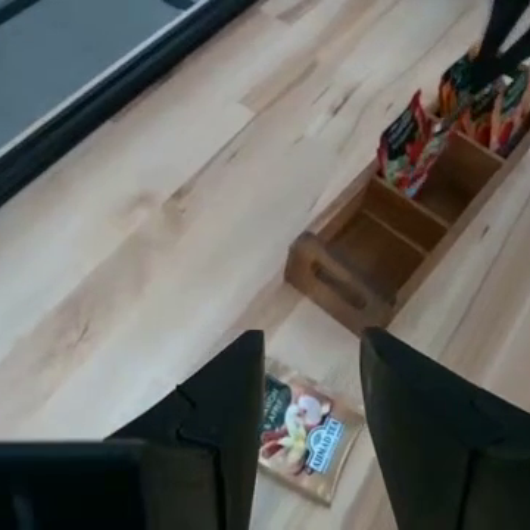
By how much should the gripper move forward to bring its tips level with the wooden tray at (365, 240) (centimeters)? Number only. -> 24.2
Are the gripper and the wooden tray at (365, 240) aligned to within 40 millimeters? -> No
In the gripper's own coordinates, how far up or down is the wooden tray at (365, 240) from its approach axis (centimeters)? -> 4.4 down
